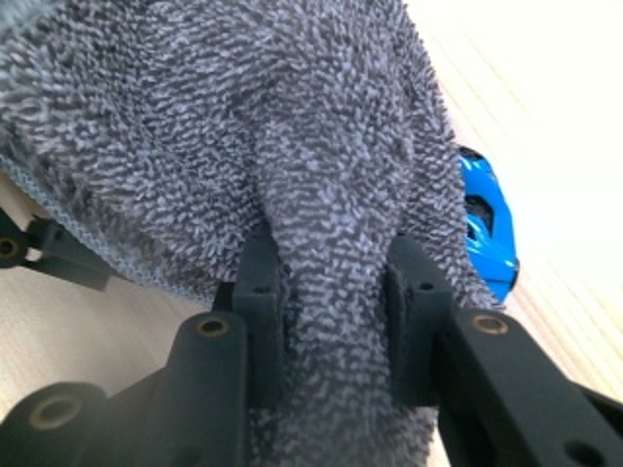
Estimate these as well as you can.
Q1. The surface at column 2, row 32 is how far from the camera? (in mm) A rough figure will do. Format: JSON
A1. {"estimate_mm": 77}

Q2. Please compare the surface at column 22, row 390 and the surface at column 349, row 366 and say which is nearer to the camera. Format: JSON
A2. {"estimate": "surface at column 349, row 366"}

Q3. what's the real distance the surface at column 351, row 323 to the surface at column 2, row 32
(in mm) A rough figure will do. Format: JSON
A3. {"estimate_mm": 86}

